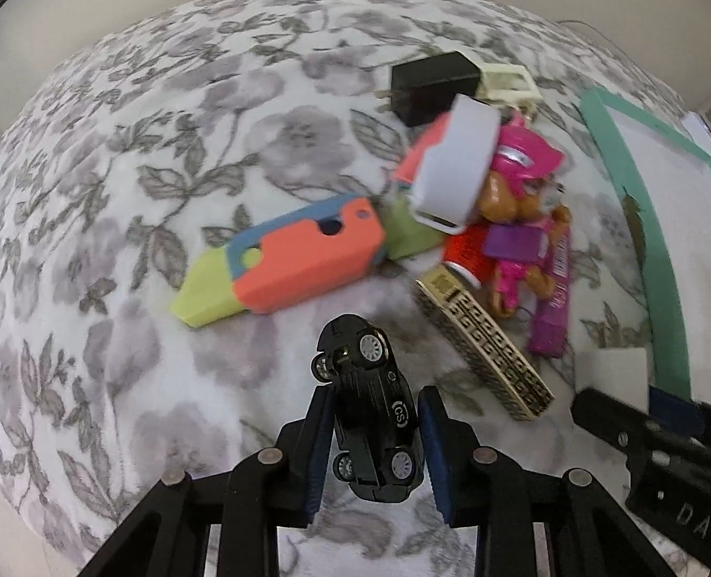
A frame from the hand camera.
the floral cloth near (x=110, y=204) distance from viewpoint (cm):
17.4
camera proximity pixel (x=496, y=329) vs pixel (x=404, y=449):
pixel (x=404, y=449)
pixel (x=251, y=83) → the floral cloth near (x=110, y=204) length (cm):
13.7
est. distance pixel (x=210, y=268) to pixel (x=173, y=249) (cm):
4.1
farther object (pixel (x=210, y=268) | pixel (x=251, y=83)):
pixel (x=251, y=83)
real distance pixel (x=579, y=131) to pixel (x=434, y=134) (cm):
15.2
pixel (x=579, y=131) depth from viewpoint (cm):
19.8
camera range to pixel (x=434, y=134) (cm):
16.2
